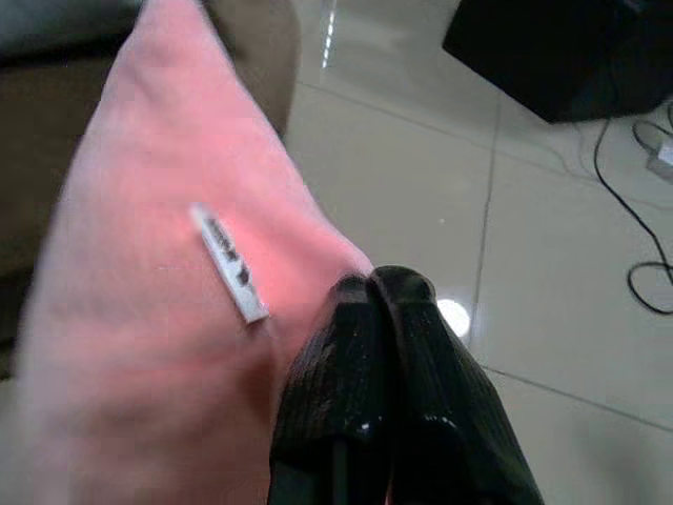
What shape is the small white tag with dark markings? It is a long, narrow rectangle.
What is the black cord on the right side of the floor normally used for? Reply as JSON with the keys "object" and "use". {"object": "black cord", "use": "carrying electrical power or signals"}
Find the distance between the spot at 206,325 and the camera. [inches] 4.0
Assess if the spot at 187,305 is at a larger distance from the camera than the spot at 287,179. nope
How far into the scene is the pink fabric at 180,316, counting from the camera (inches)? 4.1
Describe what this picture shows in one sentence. A black gripper reaches down to a pink cloth with a small white label on it, above a shiny tiled floor with a black object and a cable nearby.
